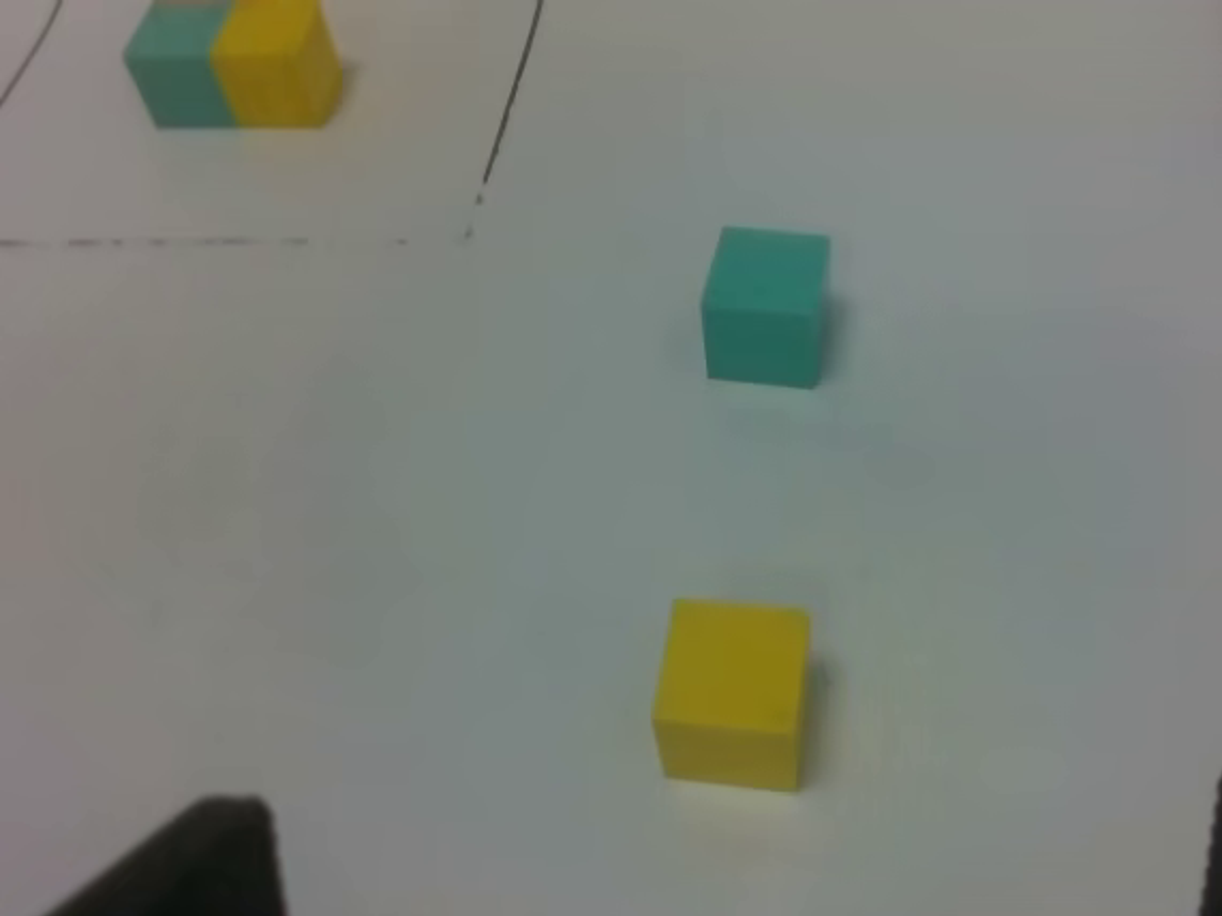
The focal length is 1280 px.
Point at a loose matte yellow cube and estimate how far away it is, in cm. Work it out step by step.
Position in the image: (732, 690)
Opposite edges: (725, 785), (737, 603)
Span in the image = √((737 - 725)² + (785 - 603)²) = 182 px
Actual span ≈ 4.8 cm
Depth = focal length × actual span / span in the image = 1280 × 4.8 / 182 = 33.8 cm
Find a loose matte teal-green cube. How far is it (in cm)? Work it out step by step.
Position in the image: (765, 307)
Opposite edges: (760, 384), (768, 230)
Span in the image = √((768 - 760)² + (384 - 230)²) = 154 px
Actual span ≈ 5.0 cm
Depth = focal length × actual span / span in the image = 1280 × 5.0 / 154 = 41.6 cm
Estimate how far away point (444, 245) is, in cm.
49.0
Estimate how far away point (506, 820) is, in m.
0.342
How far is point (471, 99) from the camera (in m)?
0.546
